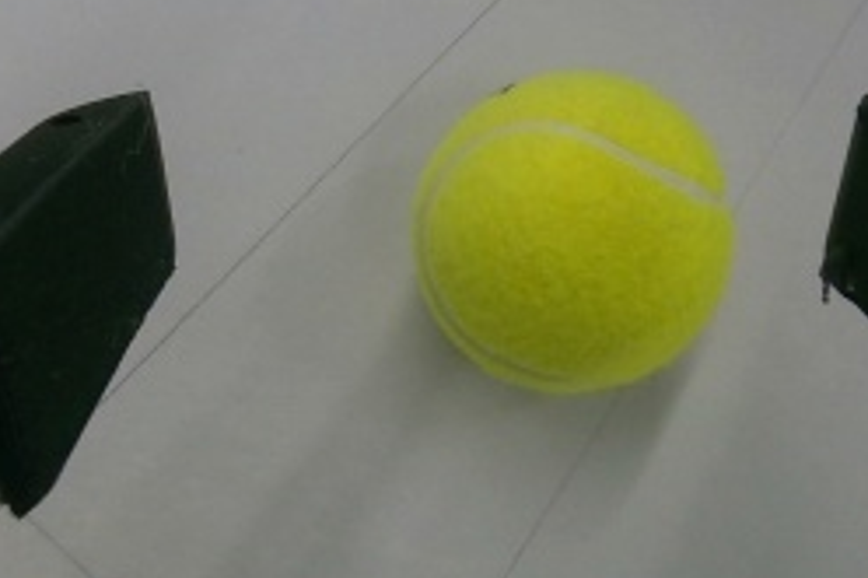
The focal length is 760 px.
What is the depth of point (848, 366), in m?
0.193
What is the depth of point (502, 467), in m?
0.171
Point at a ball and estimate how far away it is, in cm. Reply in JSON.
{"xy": [572, 232], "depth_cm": 13.2}
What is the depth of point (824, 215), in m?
0.213
